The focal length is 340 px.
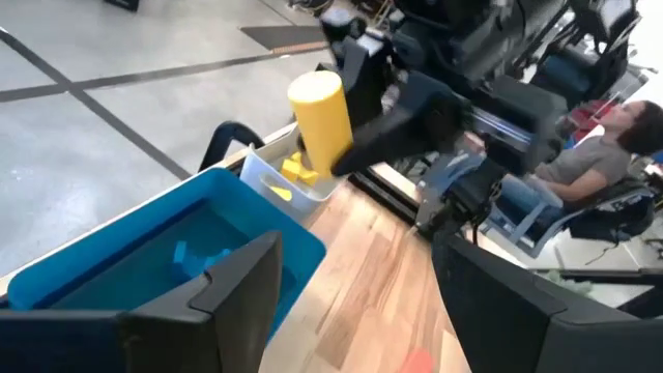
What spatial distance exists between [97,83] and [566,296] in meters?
2.30

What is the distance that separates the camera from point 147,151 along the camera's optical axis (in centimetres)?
163.9

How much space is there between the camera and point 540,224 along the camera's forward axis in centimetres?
58.9

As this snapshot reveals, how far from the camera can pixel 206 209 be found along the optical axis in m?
0.47

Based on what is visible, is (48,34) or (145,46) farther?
(145,46)

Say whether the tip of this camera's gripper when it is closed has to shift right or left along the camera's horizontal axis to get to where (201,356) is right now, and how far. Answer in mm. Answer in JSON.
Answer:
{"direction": "left", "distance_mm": 32}

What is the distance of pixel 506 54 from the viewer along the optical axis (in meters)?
0.21

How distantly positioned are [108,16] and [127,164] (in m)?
1.58

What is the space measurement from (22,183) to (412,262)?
1.42 meters

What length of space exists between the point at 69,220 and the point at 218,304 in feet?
4.86

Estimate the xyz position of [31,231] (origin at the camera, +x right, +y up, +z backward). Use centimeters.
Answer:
(-101.5, -14.1, -111.5)

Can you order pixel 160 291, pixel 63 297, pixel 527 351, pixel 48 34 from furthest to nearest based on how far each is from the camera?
pixel 48 34 > pixel 160 291 > pixel 63 297 > pixel 527 351

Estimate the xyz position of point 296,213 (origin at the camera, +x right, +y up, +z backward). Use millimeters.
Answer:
(-54, -36, -491)

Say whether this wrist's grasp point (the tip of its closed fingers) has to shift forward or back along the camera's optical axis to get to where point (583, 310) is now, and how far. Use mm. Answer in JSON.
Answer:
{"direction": "back", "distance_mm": 50}

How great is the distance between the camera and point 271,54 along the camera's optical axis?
3.44m

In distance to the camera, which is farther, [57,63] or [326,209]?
[57,63]

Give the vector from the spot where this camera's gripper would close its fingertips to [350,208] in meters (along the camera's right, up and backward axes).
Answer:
(0.023, -0.018, -0.546)

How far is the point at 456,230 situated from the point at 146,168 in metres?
1.43

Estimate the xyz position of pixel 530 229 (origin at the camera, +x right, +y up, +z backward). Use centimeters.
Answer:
(35.6, -7.2, -60.2)

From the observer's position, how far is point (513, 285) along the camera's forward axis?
69mm

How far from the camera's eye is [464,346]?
87 mm

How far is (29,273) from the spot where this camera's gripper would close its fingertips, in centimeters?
27.9

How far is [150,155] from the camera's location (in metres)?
1.63

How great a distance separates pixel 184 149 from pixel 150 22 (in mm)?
1573

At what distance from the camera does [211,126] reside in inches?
80.65

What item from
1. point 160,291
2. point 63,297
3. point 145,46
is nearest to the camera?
point 63,297

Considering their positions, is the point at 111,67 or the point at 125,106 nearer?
the point at 125,106
